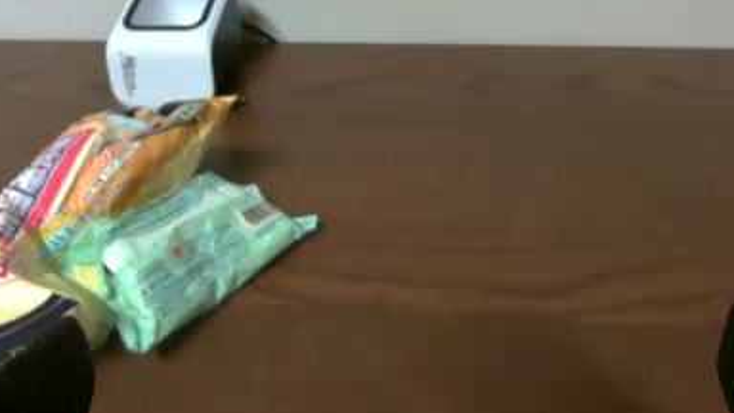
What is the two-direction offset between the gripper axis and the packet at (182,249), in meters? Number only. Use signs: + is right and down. -0.107, 0.108
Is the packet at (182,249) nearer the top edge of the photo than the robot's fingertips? yes
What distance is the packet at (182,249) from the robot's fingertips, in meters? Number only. 0.242
